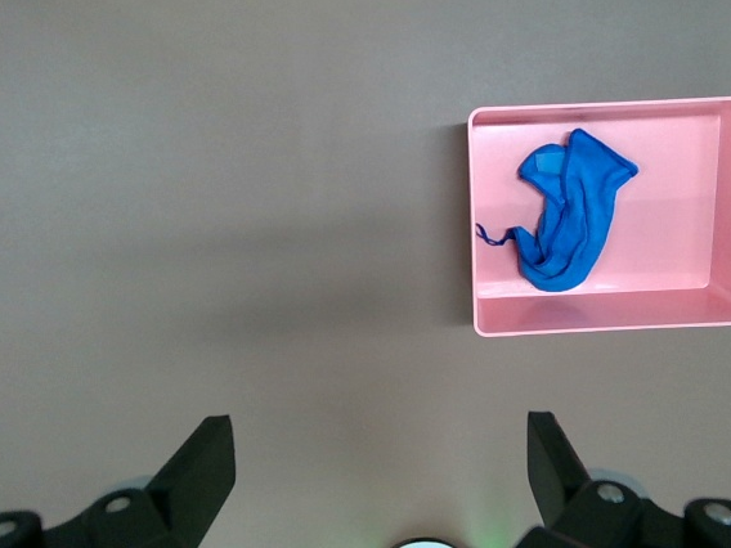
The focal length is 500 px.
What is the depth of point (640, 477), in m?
0.681
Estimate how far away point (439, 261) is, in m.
0.625
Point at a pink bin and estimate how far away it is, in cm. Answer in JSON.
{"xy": [680, 215], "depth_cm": 61.0}
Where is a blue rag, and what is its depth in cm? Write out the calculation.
Pixel: (572, 220)
Endpoints: (520, 266), (607, 147)
Apparent size = √((607 - 520)² + (266 - 147)²) = 147 px
True size ≈ 17.3 cm
Depth = focal length × true size / apparent size = 500 × 17.3 / 147 = 58.8 cm
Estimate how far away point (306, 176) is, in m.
0.605
